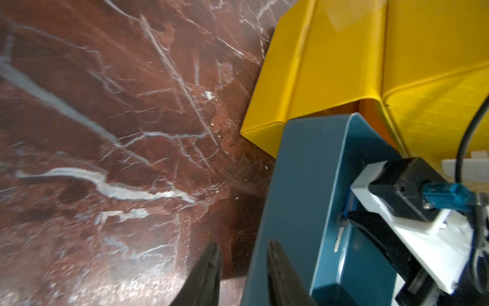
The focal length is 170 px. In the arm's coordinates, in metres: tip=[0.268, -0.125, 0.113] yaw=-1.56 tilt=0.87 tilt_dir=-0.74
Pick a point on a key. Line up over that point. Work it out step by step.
Key: at (343, 222)
Spot straight below the gripper: (180, 215)
Gap right in the image ~ 0.202 m
Gap up in the image ~ -0.025 m
Image right, in the arm's axes = (cos(yaw), sin(yaw)) = (cos(-1.56), sin(-1.56)) = (0.011, -1.000)
Image up, in the arm's axes = (-sin(yaw), cos(yaw)) = (1.000, 0.011)
Move = gap right * image right + gap up * image up = 0.202 * (0.011, -1.000) + (-0.025) * (1.000, 0.011) = (-0.023, -0.202) m
New position = tip + move = (0.268, -0.125) + (-0.023, -0.202) = (0.245, -0.327) m
Distance to move = sqrt((-0.023)**2 + (-0.202)**2) = 0.203 m
Lined up to begin with (within 0.02 m)? 0.203 >= 0.02, so no
